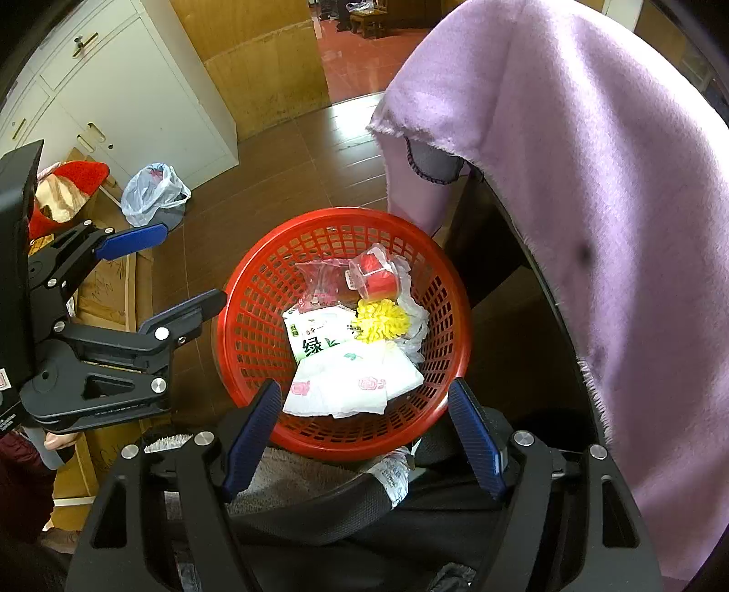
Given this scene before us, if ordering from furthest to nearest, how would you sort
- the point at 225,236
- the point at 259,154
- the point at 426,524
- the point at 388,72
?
the point at 388,72, the point at 259,154, the point at 225,236, the point at 426,524

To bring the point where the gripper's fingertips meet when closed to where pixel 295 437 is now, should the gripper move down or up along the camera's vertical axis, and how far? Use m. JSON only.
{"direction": "down", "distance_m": 0.062}

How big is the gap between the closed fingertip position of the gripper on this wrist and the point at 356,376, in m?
0.119

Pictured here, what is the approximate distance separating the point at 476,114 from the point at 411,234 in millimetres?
132

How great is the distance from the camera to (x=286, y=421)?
0.723 ft

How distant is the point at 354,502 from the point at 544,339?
0.810 meters

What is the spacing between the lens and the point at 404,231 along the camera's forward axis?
8.84 inches

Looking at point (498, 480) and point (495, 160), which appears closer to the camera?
point (498, 480)

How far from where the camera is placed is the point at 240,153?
1041 mm

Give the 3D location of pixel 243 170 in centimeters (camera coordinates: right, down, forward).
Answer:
(-52.0, -59.0, 99.7)

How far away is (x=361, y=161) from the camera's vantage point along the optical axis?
0.951 metres

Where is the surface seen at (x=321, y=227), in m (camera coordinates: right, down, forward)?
(-0.041, -0.076, 0.244)

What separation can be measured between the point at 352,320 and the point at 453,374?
4.45 inches

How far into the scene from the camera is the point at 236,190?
0.965 meters

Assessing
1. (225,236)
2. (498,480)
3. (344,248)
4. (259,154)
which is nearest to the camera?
(498,480)

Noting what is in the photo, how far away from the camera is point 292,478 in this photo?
218 millimetres

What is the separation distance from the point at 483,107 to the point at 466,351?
164 millimetres

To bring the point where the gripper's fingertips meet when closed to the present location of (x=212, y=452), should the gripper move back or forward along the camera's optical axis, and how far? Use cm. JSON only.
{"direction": "back", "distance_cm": 6.3}

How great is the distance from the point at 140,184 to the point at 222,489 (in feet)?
3.976

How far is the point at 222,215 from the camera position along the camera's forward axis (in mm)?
933

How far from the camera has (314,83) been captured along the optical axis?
40.51 inches

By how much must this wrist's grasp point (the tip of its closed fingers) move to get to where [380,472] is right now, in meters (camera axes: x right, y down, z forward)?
(0.009, 0.074, 0.039)

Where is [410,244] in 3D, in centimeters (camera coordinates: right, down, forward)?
(3.7, -5.6, 23.1)

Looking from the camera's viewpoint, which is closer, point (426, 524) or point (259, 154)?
point (426, 524)

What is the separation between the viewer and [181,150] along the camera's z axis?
0.775 meters

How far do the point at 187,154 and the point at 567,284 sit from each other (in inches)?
48.36
